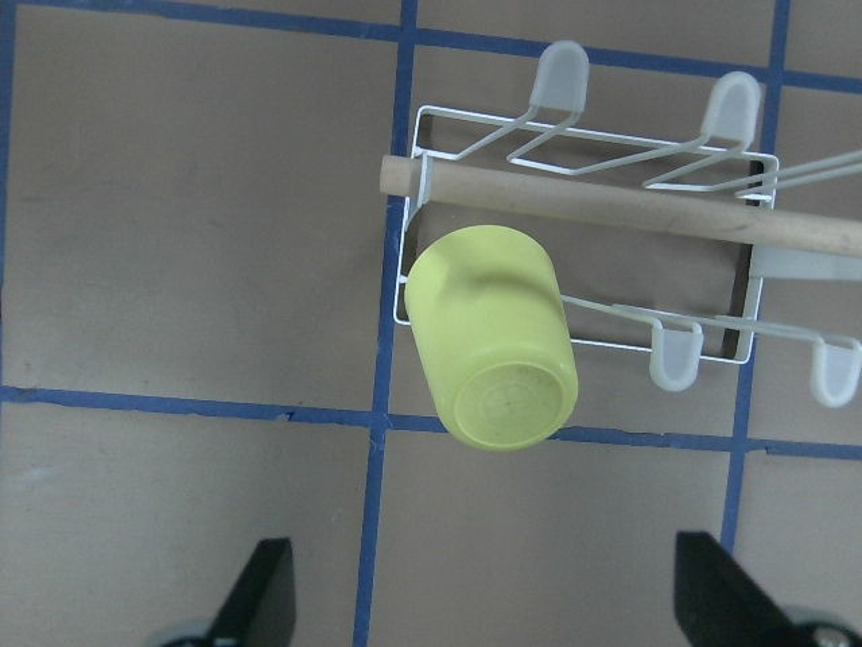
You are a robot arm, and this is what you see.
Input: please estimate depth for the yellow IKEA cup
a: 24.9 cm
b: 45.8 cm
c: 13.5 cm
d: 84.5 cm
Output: a
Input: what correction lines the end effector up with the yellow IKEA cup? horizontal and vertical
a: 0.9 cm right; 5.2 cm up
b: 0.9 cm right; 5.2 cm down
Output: a
